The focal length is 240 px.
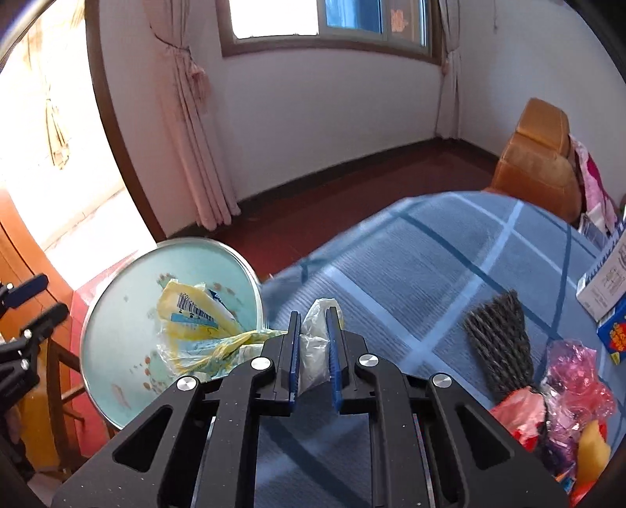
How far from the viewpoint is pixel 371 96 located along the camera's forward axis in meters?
1.278

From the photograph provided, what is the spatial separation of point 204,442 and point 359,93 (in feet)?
5.305

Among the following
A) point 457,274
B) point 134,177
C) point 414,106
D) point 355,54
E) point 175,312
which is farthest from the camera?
point 414,106

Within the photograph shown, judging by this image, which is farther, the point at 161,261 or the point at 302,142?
the point at 302,142

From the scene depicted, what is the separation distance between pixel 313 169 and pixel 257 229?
1.684 ft

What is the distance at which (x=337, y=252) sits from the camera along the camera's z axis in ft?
0.698

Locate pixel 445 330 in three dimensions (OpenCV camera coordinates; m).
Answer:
(0.101, 0.055, 0.154)

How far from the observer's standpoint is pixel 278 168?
1.256m

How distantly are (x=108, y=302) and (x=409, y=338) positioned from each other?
0.316 meters

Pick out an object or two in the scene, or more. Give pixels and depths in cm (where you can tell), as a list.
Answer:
- small brush (501, 344): 11.5 cm
- crumpled yellow-and-clear plastic wrapper (196, 324)
- blue checked cloth (411, 266): 19.3 cm

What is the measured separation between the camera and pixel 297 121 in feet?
3.725

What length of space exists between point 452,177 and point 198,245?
1.933 meters

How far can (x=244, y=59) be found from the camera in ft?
2.530

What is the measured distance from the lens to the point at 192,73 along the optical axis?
59.7 centimetres

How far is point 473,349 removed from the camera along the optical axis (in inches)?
5.52

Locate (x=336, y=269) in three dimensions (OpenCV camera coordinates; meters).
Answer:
(0.022, 0.011, 0.194)

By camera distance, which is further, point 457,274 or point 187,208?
point 187,208

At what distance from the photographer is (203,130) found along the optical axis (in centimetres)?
77.7
